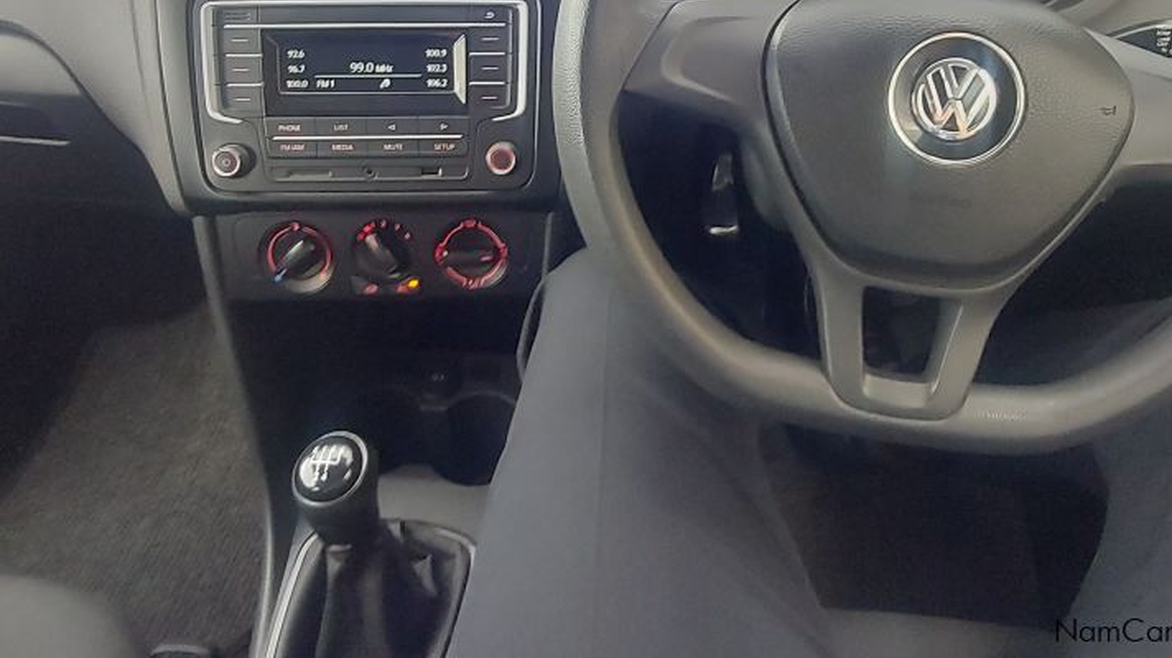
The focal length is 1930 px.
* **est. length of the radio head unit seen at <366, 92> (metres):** 0.2
